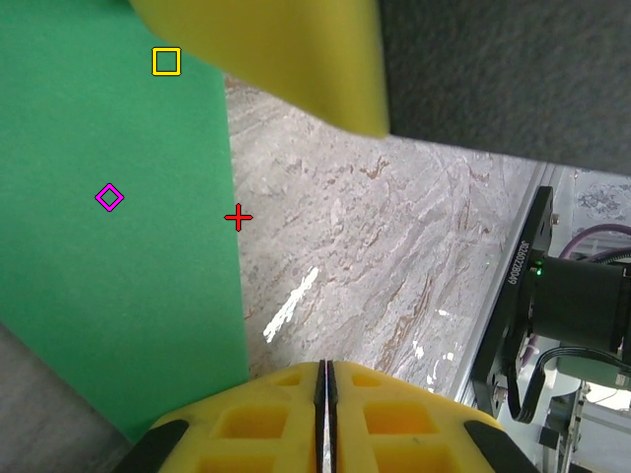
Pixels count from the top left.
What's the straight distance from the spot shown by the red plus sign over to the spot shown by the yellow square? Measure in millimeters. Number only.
30
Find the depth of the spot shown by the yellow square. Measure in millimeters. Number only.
61
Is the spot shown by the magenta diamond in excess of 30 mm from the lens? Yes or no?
Yes
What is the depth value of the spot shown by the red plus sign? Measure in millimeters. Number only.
78
